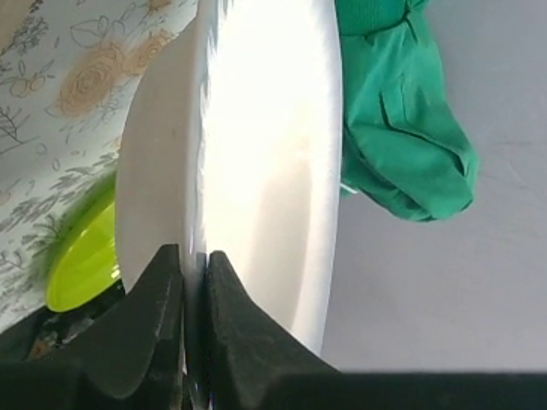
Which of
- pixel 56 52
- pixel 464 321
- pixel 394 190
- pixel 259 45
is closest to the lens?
pixel 259 45

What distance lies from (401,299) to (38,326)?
44.6 centimetres

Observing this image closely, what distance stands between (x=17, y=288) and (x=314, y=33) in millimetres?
269

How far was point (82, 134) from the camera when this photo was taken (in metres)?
0.31

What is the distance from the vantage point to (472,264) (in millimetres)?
688

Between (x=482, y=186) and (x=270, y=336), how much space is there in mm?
602

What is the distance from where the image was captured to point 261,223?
259 mm

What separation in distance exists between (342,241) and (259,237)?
1.684ft

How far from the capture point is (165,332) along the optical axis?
0.09m

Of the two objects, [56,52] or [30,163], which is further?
[30,163]

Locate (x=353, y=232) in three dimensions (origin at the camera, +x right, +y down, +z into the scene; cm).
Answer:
(9.6, 3.4, 74.9)

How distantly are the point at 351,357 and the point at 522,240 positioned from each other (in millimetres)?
290

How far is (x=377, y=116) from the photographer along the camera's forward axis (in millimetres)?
453

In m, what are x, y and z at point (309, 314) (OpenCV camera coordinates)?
(0.016, 0.049, 0.274)

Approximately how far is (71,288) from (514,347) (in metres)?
0.51

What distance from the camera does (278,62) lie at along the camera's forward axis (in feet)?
0.79

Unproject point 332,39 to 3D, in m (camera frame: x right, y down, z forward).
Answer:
(0.025, -0.073, 0.263)

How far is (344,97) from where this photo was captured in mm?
433

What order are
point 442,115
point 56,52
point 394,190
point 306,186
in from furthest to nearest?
1. point 442,115
2. point 394,190
3. point 306,186
4. point 56,52

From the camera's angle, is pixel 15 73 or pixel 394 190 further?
pixel 394 190

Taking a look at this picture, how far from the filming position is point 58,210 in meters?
0.35

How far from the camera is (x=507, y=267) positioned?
0.67 m

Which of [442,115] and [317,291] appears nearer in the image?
[317,291]
